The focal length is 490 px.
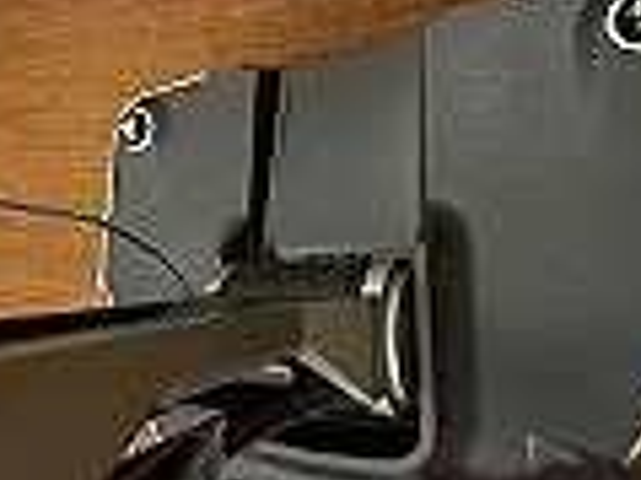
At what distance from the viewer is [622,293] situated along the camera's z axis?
369 millimetres

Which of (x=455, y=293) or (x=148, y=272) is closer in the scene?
(x=455, y=293)

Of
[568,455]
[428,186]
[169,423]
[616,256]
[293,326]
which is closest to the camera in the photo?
[568,455]

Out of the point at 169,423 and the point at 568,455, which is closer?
the point at 568,455

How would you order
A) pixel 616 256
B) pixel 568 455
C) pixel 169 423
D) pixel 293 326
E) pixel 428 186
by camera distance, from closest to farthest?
pixel 568 455 < pixel 293 326 < pixel 616 256 < pixel 428 186 < pixel 169 423

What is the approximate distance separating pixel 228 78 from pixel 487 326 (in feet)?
1.306

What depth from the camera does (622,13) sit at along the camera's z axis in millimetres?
387

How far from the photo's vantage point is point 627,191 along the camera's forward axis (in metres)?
0.379

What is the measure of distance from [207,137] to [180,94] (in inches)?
3.14

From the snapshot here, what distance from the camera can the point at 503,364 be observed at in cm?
38.7

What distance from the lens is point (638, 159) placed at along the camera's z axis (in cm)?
37.9

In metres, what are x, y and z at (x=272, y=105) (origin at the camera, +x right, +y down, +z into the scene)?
(-0.057, -0.159, 0.571)

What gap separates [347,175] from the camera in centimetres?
52.1

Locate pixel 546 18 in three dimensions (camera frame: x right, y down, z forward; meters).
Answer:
(0.193, -0.189, 0.420)

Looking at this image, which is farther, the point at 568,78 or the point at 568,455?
the point at 568,78

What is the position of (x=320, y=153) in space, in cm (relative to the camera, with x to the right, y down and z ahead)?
(0.0, -9.7, 54.3)

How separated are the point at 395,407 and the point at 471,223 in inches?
6.47

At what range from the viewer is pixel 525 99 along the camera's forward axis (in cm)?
42.0

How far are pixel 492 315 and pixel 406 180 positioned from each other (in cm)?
15.8

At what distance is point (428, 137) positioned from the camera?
0.448 m

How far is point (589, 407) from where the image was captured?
1.194 feet

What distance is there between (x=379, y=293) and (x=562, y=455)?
241 millimetres

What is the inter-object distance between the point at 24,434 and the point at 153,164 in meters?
0.500
